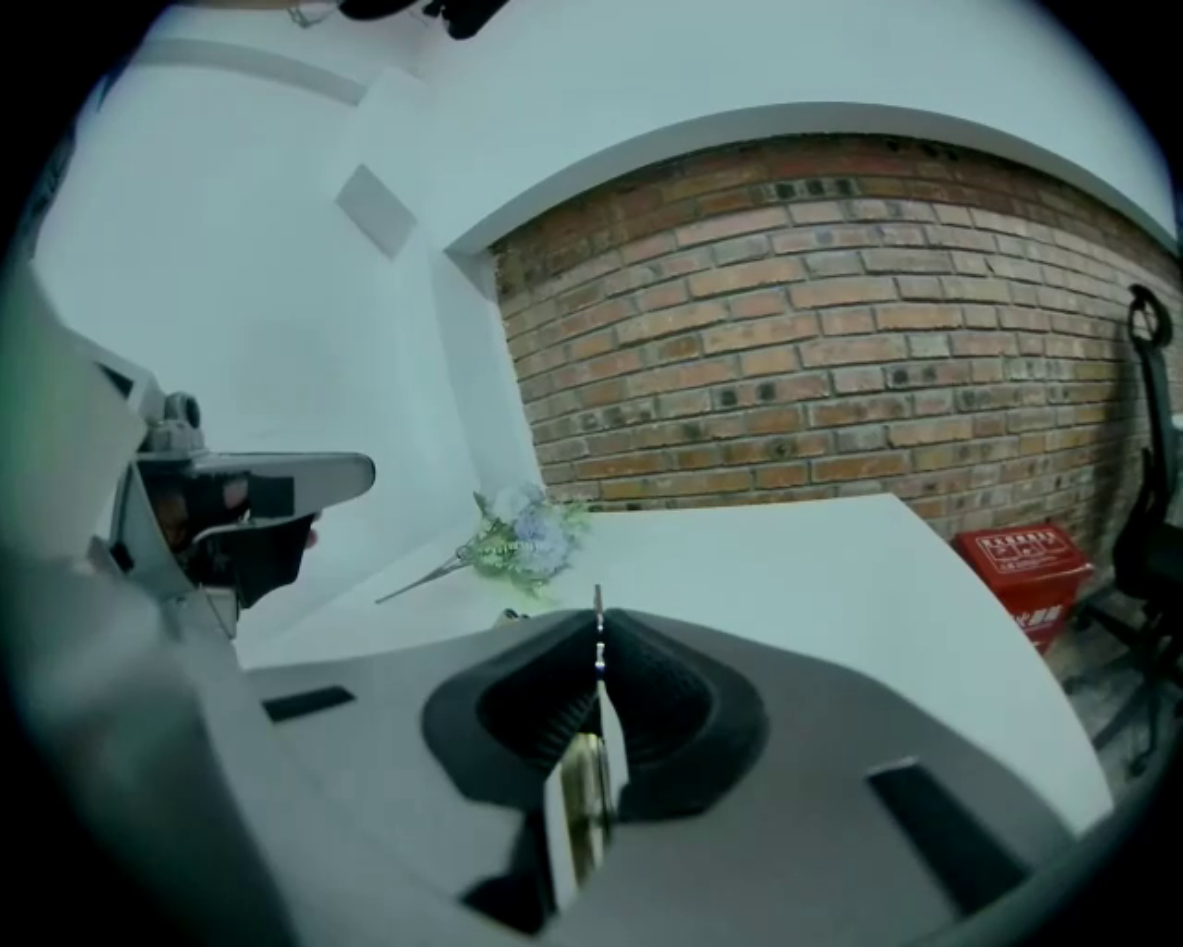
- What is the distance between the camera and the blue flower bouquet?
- 28.5 centimetres
